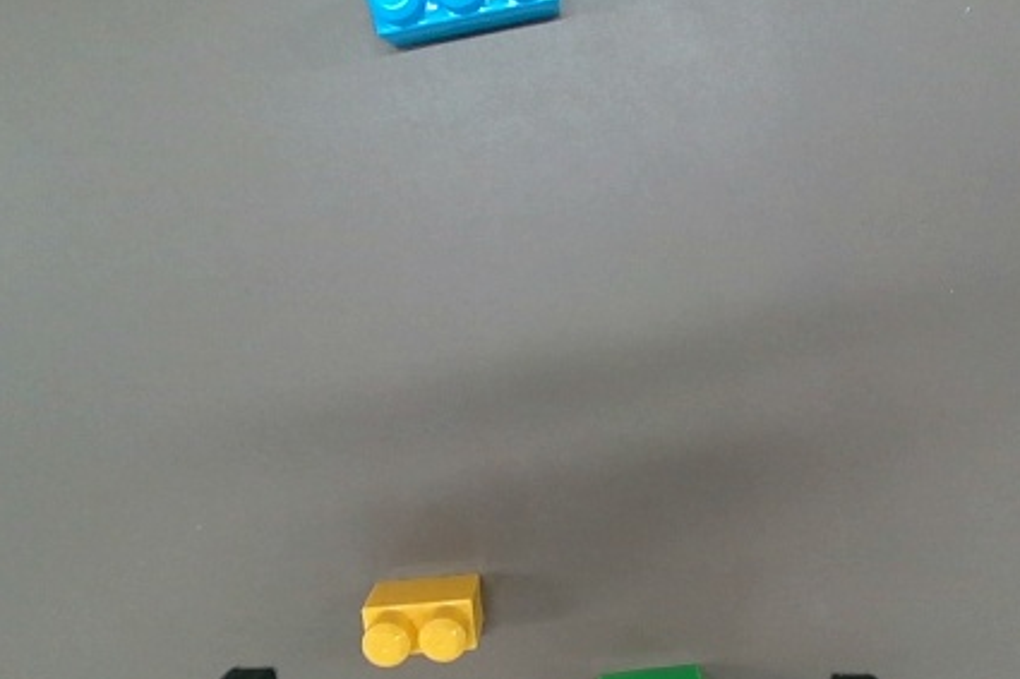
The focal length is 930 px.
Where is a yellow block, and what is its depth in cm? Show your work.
Pixel: (430, 617)
Edge pixels: (363, 626), (480, 615)
Span in the image = √((480 - 363)² + (626 - 615)²) = 118 px
Real span ≈ 6.5 cm
Distance from the camera = focal length · real span / span in the image = 930 · 6.5 / 118 = 51.2 cm
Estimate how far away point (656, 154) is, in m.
0.52
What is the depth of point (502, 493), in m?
0.56
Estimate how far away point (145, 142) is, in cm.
51.2
